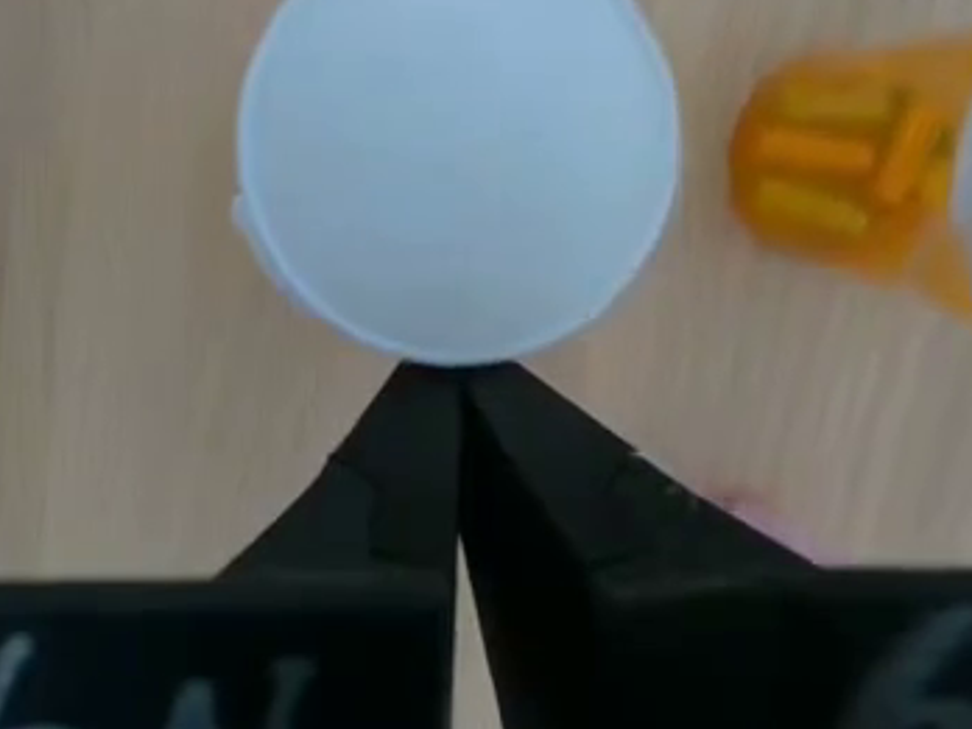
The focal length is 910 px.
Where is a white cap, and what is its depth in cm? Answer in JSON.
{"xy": [456, 132], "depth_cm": 9.0}
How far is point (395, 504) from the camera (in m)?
0.07
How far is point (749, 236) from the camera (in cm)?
16.4
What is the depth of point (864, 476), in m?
0.17
